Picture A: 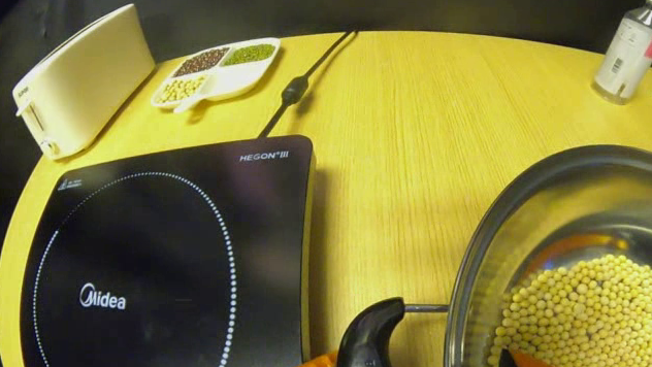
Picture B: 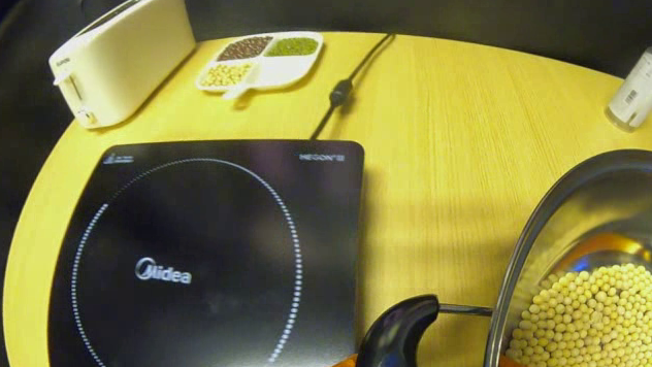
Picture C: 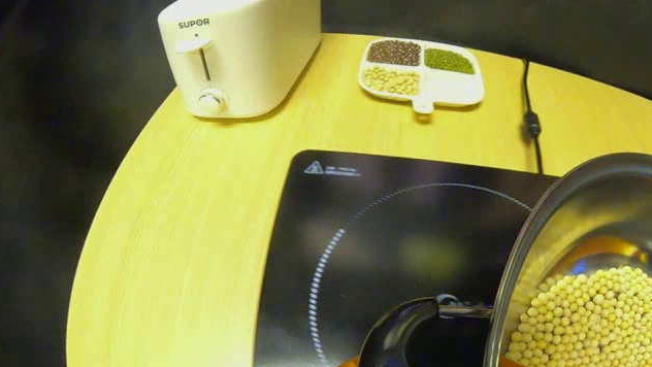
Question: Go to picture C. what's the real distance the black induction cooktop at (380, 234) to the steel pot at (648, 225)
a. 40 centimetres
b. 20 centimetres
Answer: b

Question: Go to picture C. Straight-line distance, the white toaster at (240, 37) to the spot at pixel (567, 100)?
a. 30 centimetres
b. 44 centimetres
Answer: b

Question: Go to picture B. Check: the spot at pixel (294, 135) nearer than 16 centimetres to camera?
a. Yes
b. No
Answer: b

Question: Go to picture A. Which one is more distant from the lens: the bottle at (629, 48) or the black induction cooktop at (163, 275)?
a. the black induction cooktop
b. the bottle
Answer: b

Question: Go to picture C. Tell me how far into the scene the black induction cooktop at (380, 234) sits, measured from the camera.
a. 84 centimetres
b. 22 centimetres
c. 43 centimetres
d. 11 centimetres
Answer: b

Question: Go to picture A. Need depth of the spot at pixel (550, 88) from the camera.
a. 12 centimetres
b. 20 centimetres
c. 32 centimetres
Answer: c

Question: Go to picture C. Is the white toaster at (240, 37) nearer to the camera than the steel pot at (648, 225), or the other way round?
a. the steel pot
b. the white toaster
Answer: a

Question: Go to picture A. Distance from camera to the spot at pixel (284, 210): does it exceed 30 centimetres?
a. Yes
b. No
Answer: b

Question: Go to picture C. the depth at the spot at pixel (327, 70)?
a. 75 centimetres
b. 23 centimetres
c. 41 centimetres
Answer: c

